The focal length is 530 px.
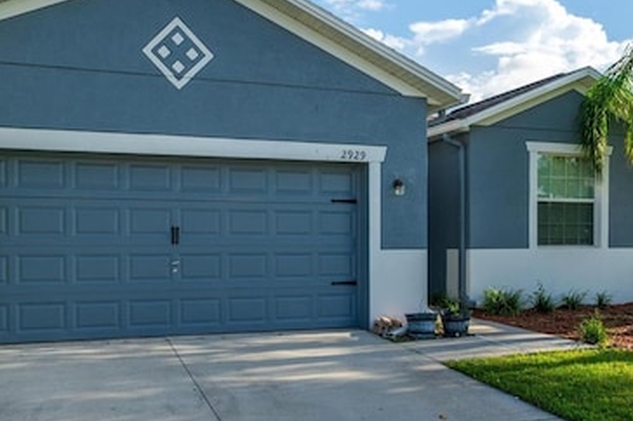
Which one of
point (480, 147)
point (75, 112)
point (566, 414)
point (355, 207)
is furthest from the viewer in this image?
point (480, 147)

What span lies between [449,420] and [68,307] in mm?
4662

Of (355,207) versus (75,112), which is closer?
(75,112)

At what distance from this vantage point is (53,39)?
6212mm

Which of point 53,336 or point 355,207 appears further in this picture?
point 355,207

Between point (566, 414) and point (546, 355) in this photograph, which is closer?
point (566, 414)

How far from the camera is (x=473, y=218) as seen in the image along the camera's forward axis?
9.96 metres

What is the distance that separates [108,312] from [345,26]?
5.14 metres

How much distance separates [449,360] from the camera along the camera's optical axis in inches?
255

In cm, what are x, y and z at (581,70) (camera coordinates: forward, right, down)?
(1061, 467, -254)

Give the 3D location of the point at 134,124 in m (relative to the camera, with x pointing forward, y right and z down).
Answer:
(6.59, -2.38, -1.13)

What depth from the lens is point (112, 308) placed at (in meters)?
6.67

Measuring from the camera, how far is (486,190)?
1007cm

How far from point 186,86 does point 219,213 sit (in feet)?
5.89

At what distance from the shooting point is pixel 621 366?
6427 millimetres

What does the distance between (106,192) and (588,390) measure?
5.71 meters

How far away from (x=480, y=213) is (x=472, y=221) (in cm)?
23

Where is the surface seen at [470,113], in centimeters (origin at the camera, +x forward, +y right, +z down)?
(1075, 282, -184)

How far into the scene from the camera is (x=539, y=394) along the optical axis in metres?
5.30

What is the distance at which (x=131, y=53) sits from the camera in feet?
21.7

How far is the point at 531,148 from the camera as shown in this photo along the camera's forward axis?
10.5 m

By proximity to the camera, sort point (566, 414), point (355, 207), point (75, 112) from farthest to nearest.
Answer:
point (355, 207)
point (75, 112)
point (566, 414)

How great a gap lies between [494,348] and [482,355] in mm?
464
